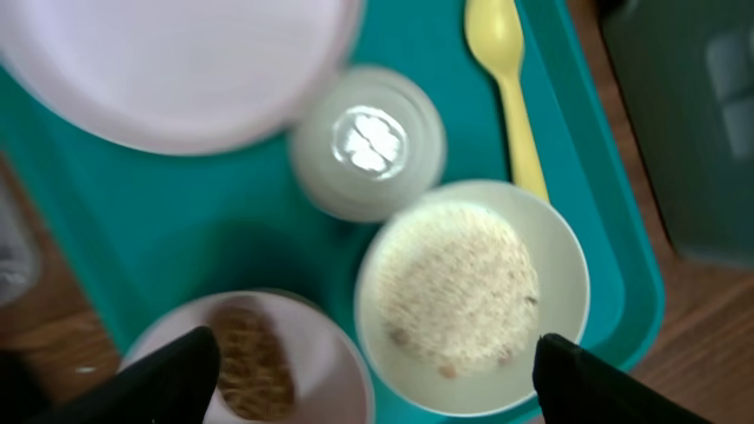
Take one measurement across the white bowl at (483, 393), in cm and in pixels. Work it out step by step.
Physical span ≈ 11.8 cm
Edges: (392, 388), (548, 205)
Span in the image = √((548 - 392)² + (388 - 205)²) = 240 px
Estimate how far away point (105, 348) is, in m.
0.222
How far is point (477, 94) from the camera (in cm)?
22.6
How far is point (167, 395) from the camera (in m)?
0.073
